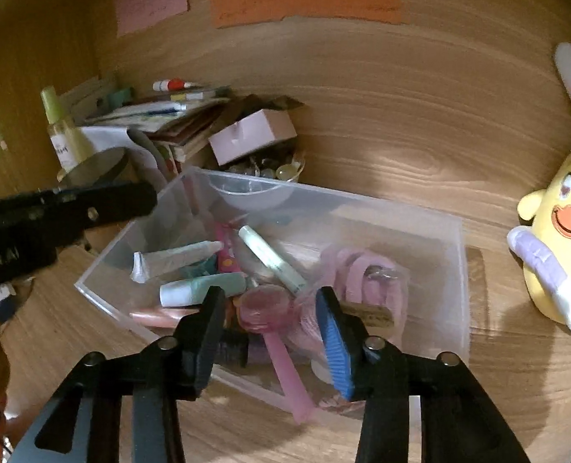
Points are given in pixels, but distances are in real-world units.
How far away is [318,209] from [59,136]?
11.56 inches

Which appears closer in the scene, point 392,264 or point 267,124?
point 392,264

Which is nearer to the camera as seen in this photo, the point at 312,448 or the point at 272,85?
the point at 312,448

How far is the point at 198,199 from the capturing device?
0.263m

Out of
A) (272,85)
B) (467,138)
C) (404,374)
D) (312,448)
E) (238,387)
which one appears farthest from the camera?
(272,85)

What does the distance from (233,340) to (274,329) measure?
2.9 cm

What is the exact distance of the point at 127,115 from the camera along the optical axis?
0.741 feet

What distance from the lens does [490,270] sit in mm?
215

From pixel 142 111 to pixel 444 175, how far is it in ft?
1.122

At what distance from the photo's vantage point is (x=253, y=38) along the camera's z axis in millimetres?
224

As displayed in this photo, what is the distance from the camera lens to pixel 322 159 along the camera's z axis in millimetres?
305

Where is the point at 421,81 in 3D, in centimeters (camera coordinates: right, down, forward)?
(13.7, -14.7, 19.9)

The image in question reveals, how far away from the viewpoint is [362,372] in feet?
0.224

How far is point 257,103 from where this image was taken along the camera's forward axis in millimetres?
245

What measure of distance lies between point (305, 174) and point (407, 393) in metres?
0.295

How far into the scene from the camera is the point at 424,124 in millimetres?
229

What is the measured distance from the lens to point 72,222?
7.1cm

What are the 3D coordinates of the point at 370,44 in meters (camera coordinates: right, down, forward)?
(0.086, -0.181, 0.194)

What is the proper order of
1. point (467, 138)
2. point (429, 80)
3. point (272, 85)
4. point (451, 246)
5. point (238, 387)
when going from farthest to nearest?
point (272, 85)
point (467, 138)
point (429, 80)
point (451, 246)
point (238, 387)

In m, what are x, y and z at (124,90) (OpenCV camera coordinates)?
(-0.248, -0.222, 0.303)

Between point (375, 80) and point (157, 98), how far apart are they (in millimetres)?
269

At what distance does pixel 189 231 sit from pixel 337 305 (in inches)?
7.82
